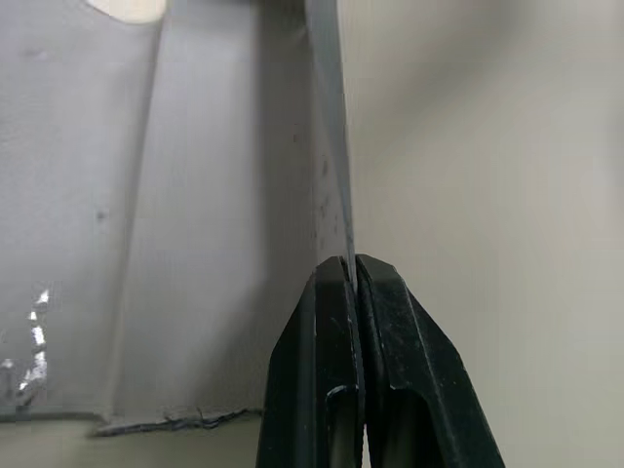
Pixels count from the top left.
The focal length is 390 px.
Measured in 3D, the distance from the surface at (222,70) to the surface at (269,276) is 79mm.
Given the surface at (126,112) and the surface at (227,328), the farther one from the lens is the surface at (126,112).
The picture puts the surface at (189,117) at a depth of 127mm.
